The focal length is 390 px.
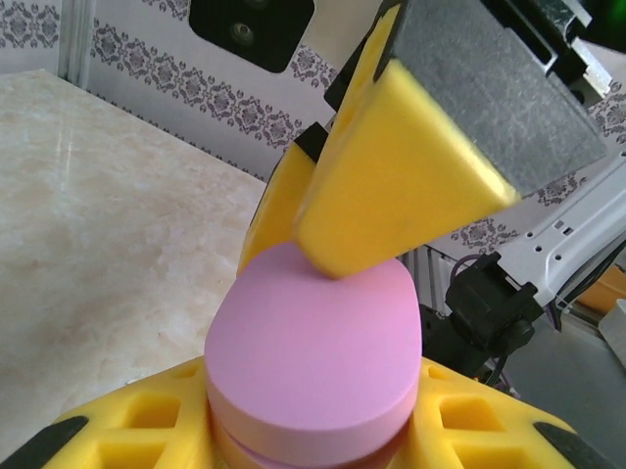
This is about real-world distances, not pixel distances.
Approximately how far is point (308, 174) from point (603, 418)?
618 mm

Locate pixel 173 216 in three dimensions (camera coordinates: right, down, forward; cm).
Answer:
(-18.0, -2.3, 49.6)

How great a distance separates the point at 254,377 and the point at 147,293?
35.6 centimetres

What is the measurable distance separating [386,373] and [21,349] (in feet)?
1.081

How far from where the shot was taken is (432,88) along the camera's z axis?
0.218ft

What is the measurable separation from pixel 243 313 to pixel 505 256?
0.386 m

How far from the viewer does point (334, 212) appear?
0.076 m

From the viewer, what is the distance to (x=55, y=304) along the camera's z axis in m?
0.326

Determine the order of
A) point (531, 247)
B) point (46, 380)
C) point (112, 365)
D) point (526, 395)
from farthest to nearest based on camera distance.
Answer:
point (526, 395)
point (531, 247)
point (112, 365)
point (46, 380)

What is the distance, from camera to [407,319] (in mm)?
73

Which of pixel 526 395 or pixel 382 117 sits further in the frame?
pixel 526 395

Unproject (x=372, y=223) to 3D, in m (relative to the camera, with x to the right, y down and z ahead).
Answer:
(0.011, -0.002, 0.074)

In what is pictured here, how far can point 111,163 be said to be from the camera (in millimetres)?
535

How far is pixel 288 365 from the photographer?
6.3 cm

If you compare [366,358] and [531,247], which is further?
[531,247]

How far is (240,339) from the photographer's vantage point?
68 millimetres

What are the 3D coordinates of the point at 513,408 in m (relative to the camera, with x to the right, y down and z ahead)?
(0.034, 0.029, 0.064)

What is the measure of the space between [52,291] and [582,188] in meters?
0.506

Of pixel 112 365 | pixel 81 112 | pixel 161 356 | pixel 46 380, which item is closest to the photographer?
pixel 46 380

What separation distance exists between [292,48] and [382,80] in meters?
0.090

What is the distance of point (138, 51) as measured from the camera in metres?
0.710

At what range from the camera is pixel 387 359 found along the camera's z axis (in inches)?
2.57

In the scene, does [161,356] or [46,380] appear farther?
[161,356]
